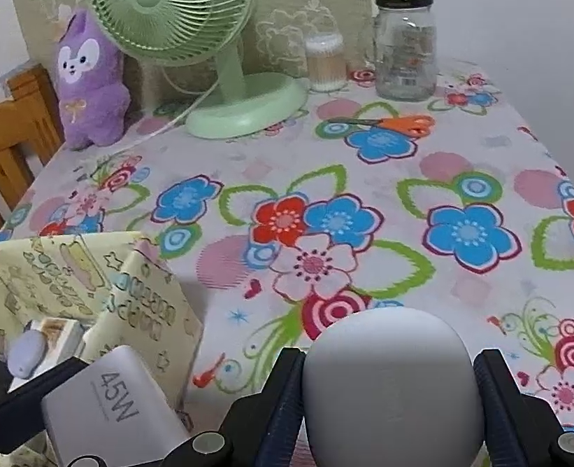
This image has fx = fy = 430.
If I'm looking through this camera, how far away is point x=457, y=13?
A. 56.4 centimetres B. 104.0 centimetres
A
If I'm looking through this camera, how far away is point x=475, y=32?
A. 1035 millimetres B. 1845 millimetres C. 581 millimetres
C
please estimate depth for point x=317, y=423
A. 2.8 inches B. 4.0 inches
B
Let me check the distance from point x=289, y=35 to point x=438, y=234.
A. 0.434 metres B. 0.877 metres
A
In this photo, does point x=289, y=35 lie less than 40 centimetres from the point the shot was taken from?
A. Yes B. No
B
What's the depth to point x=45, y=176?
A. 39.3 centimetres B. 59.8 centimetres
B
